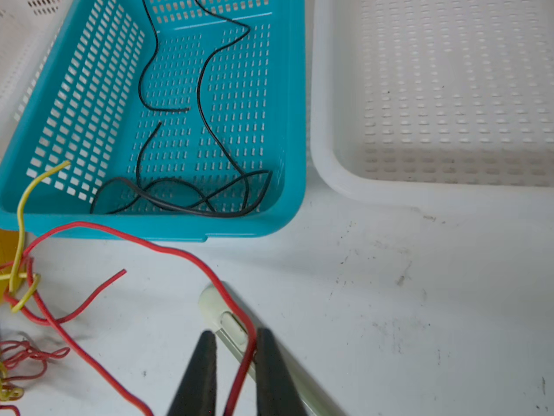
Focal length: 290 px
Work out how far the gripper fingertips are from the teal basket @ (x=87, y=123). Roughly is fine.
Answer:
About 31 centimetres from the teal basket @ (x=87, y=123).
